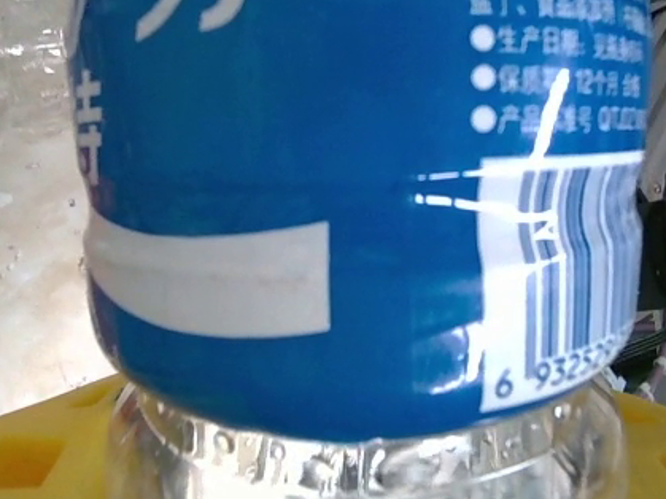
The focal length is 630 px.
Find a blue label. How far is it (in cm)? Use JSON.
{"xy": [360, 30], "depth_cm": 5.4}
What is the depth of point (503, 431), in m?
0.062
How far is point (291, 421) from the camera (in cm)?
5.7
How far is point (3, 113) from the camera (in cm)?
22.4
